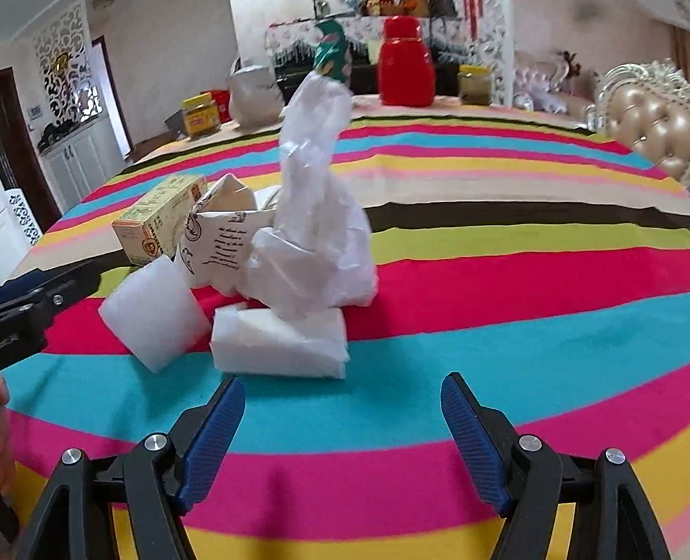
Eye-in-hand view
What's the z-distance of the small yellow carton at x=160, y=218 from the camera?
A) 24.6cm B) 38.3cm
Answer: A)
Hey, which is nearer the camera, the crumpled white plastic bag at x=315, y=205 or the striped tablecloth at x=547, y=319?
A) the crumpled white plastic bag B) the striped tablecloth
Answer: A)
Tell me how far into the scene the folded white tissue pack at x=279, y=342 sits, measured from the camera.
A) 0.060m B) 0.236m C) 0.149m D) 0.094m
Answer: C)
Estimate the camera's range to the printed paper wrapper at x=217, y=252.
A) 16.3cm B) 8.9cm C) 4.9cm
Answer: A)
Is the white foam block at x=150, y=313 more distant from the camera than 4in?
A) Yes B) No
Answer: A)
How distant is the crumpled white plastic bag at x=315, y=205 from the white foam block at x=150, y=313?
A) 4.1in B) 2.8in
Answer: A)
